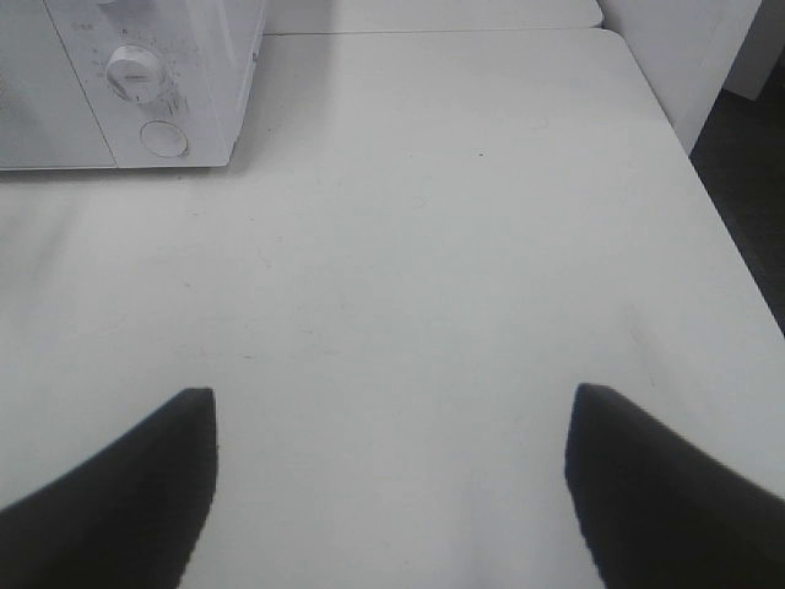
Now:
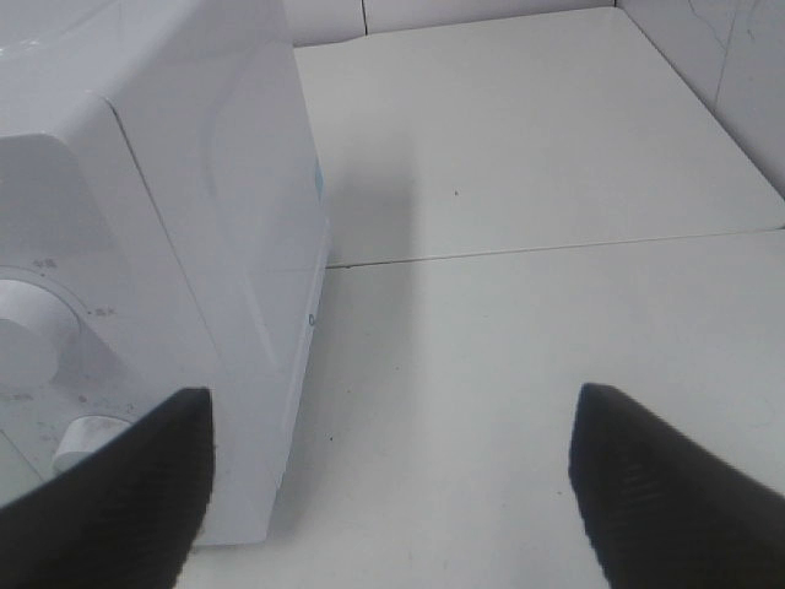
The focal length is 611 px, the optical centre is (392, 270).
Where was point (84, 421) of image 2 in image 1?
[124, 48]
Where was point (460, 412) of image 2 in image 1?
[357, 120]
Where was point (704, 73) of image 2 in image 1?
out of view
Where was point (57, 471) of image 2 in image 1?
[108, 77]
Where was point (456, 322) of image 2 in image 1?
[360, 72]
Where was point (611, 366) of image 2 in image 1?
[460, 99]
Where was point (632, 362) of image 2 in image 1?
[474, 98]
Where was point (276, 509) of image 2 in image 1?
[233, 162]
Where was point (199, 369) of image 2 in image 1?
[195, 21]
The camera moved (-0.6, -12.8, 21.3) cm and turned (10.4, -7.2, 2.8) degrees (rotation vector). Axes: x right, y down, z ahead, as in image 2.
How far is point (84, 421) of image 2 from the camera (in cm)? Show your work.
Match in image 1: (124, 48)
Lens distortion: small
Corrected for the turn = (124, 48) rotated by (-10.4, 7.2, -2.8) degrees = (214, 184)
Parallax in y = 184 - 421 = -237 px
Pixels from centre = 184 - 270 = -86 px
Depth = (focal length * move down - pixels from centre * move ahead) / parallax = (611 * (-12.8) - (-86) * 21.3) / (-237) = (-7820.8 - (-1831.8)) / (-237) = -5989 / (-237) = 25.3 cm
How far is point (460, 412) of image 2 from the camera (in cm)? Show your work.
Match in image 1: (357, 120)
Lens distortion: small
Corrected for the turn = (357, 120) rotated by (-10.4, 7.2, -2.8) degrees = (430, 234)
Parallax in y = 234 - 412 = -178 px
Pixels from centre = 234 - 270 = -36 px
Depth = (focal length * move down - pixels from centre * move ahead) / parallax = (611 * (-12.8) - (-36) * 21.3) / (-178) = (-7820.8 - (-766.8)) / (-178) = -7054 / (-178) = 39.6 cm
